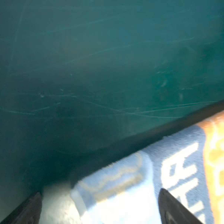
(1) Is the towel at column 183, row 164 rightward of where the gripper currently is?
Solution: yes
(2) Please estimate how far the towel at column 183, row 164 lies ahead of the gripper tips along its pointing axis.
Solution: about 0.9in
